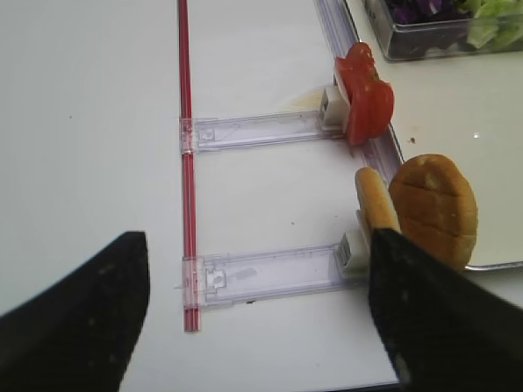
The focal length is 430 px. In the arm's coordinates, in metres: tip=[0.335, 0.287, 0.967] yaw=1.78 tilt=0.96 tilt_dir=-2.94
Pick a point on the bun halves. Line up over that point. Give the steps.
Bun halves: pixel (431, 209)
Going straight down, the gripper lands at: (253, 373)
Error right in the picture: about 0.118 m
Error up in the picture: about 0.086 m
Picture right, in the arm's axes = (cos(yaw), sin(yaw)) = (cos(1.78), sin(1.78)) = (-0.208, 0.978)
Picture up, in the arm's axes = (-sin(yaw), cos(yaw)) = (-0.978, -0.208)
Move = error right * picture right + error up * picture up = 0.118 * (-0.208, 0.978) + 0.086 * (-0.978, -0.208) = (-0.109, 0.098) m
Goal = tip + move = (0.335, 0.287) + (-0.109, 0.098) = (0.226, 0.385) m
Length of the move = sqrt((-0.109)^2 + 0.098^2) = 0.147 m
Lined up already (within 0.02 m)? 0.147 >= 0.02, so no
